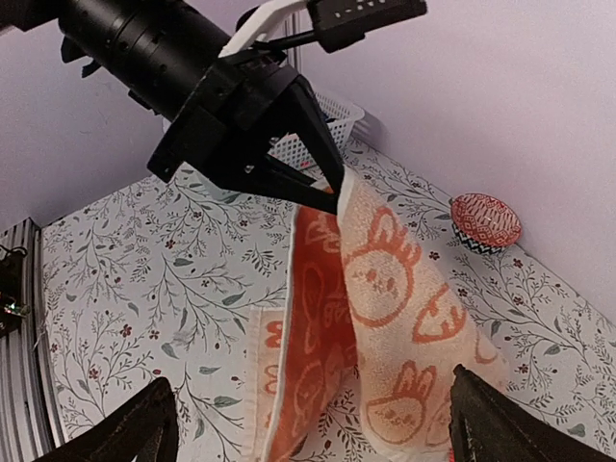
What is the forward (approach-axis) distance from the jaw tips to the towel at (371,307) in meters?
0.079 m
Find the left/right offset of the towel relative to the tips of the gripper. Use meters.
Right by 0.033 m
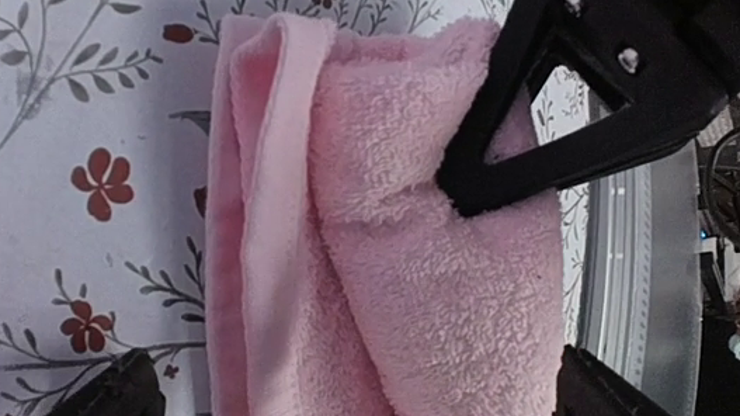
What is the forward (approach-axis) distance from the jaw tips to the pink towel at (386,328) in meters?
0.019 m
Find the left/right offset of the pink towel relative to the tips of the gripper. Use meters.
Right by 0.007 m
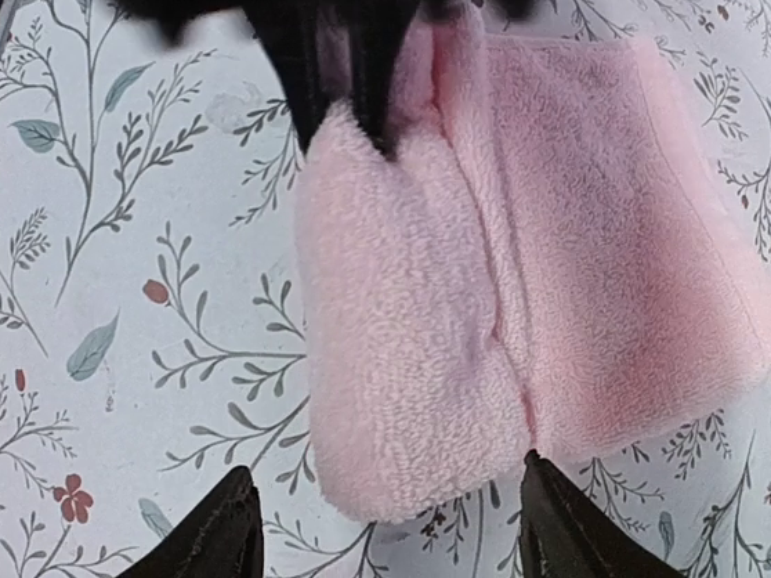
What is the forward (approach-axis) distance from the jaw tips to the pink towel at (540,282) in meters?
0.065 m
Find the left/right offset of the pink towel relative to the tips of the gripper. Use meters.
Right by 0.049 m
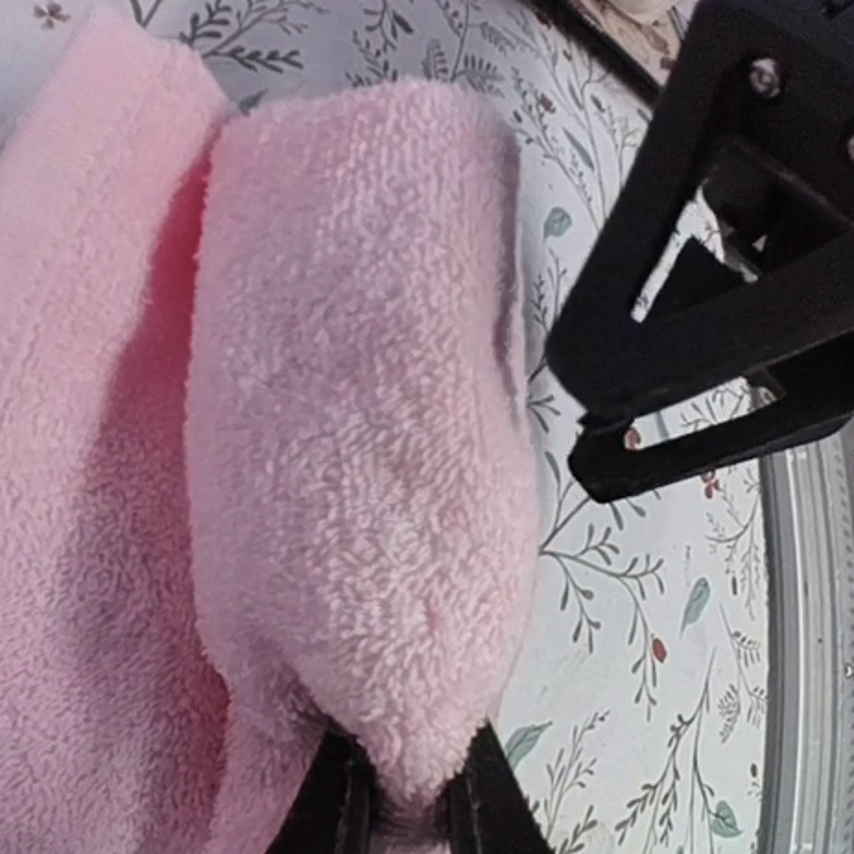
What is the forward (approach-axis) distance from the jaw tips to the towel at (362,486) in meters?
0.010 m
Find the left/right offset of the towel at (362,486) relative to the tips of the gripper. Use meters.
Left by 0.007 m
